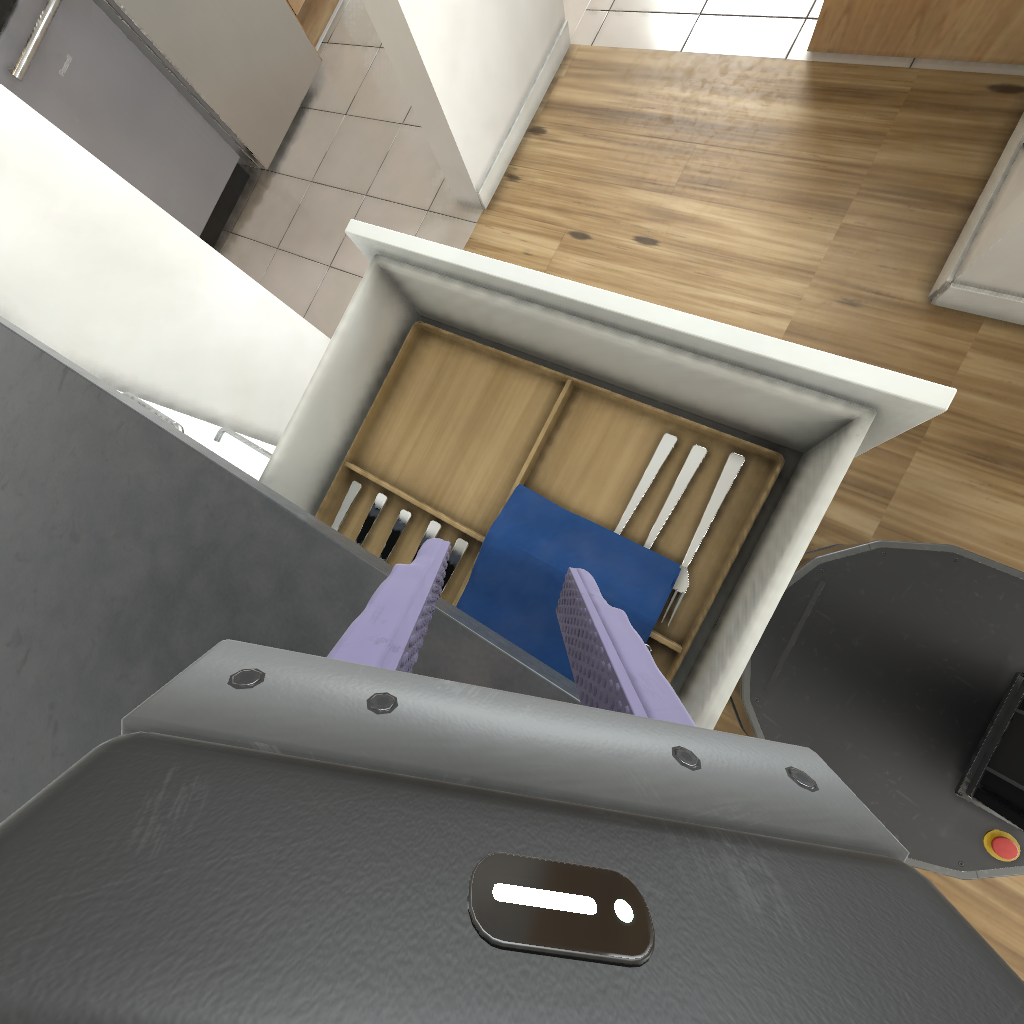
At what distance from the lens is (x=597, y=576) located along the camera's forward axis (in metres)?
0.413

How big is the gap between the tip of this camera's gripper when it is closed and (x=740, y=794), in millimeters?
129

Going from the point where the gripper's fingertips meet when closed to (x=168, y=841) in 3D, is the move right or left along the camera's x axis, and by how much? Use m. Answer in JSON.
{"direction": "left", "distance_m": 0.030}

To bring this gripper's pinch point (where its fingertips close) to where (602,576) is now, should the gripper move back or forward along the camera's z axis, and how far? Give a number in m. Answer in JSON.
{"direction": "forward", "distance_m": 0.229}

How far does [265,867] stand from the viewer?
38 mm

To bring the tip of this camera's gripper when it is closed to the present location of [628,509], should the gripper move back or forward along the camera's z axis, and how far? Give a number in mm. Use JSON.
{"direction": "forward", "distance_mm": 245}

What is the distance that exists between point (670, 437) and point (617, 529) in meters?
0.114

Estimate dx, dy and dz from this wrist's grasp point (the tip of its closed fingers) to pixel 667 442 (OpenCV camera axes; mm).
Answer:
(171, -105, 244)

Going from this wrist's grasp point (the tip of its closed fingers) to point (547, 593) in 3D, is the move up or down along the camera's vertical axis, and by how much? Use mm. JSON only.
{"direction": "down", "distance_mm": 58}

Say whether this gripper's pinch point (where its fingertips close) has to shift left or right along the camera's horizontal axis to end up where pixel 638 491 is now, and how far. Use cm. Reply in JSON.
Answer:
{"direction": "right", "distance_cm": 14.0}

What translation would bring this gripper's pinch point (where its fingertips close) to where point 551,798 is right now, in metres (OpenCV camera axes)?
(0.009, 0.008, -0.129)

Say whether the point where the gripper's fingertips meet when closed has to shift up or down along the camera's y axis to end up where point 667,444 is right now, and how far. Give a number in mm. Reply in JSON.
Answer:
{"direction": "up", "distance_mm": 103}

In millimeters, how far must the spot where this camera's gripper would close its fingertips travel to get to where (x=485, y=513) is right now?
301

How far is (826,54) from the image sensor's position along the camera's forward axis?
119.7cm

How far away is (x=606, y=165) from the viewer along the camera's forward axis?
4.443ft

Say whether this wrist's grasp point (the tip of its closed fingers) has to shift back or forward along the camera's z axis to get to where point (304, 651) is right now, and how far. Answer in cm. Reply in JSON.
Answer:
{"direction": "forward", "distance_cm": 16.2}

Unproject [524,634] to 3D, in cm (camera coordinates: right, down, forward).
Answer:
(1.4, 13.6, 44.0)

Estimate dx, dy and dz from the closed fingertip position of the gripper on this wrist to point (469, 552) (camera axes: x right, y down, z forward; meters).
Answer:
(-0.048, 0.019, 0.297)
